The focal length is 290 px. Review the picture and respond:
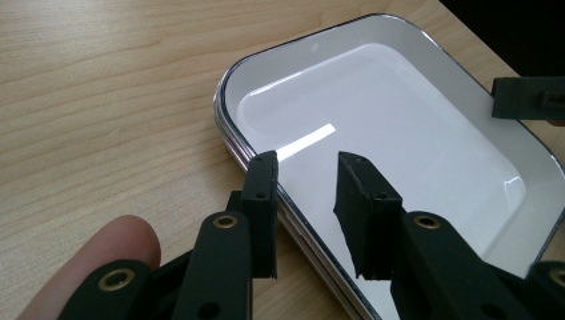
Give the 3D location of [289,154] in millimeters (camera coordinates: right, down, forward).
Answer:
(4, -3, 140)

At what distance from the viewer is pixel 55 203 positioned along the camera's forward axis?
0.106 metres

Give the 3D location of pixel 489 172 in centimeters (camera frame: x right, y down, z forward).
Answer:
(13.3, 0.8, 18.3)

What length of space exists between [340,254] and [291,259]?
0.021 m

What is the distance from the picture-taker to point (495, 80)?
16.9 centimetres

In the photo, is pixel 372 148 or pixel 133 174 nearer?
pixel 133 174

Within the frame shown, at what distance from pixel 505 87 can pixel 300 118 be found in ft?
0.393

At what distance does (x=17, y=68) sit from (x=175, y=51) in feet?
0.229

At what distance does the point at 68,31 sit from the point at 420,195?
0.205 meters

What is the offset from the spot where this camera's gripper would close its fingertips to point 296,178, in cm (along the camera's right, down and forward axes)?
(-0.4, 0.2, 2.1)

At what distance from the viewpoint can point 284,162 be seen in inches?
5.36

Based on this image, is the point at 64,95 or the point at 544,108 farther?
the point at 544,108

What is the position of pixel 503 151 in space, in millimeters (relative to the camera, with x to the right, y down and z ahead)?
(147, -5, 189)

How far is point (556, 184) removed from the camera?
0.171m

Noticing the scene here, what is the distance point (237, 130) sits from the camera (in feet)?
0.351

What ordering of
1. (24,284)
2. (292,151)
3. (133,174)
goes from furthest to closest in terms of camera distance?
(292,151), (133,174), (24,284)

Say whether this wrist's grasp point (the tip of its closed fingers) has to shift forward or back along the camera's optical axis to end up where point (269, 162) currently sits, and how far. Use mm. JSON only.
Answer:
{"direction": "back", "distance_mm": 26}

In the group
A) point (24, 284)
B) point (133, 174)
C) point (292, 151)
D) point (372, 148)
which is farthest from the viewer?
point (372, 148)

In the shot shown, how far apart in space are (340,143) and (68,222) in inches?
4.97

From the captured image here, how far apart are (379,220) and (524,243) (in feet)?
0.455

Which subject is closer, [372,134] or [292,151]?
[292,151]

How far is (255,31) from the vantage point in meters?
0.195

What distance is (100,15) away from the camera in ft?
0.513

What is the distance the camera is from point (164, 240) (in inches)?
4.41

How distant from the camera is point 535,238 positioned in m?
0.154

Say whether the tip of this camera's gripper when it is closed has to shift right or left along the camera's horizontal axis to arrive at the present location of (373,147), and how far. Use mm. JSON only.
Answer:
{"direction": "right", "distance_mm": 42}

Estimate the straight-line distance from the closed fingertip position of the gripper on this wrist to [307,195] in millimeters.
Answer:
21
